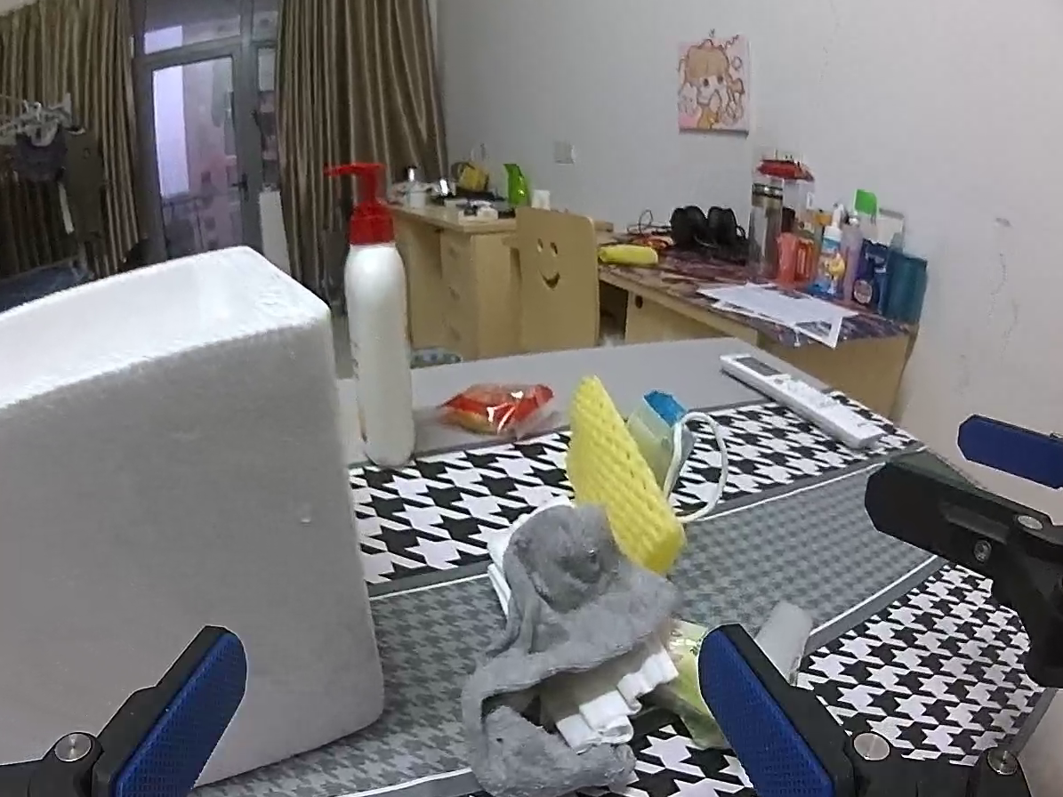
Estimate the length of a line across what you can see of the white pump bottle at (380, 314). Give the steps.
Physical span ≈ 3.7 cm
Edge pixels: (347, 318), (407, 311)
Span in the image = √((407 − 347)² + (318 − 311)²) = 60 px
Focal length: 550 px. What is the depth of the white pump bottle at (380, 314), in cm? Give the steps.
Depth = focal length × physical span / span in the image = 550 × 3.7 / 60 = 33.9 cm
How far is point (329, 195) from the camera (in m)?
3.24
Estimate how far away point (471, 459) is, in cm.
38.0
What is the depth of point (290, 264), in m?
3.42
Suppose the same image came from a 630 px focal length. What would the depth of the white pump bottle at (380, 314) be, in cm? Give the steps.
Depth = focal length × physical span / span in the image = 630 × 3.7 / 60 = 38.9 cm
